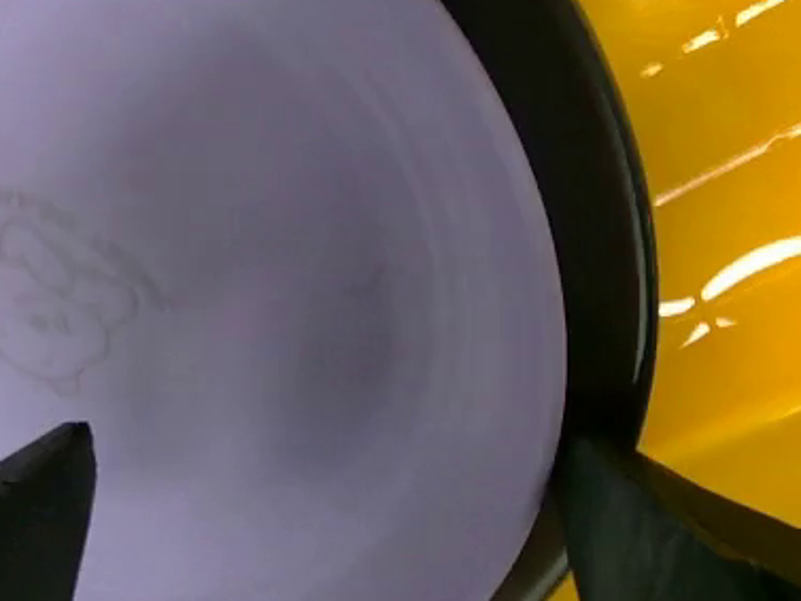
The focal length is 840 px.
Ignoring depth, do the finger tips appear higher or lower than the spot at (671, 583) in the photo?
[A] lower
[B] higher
B
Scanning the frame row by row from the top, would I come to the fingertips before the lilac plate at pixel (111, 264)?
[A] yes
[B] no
B
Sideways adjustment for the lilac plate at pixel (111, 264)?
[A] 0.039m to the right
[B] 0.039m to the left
B
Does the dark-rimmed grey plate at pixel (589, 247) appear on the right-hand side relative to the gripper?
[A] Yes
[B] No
A
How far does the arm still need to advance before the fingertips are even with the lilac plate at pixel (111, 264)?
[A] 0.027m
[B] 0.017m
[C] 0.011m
A
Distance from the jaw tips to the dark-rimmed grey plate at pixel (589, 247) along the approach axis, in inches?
0.4in
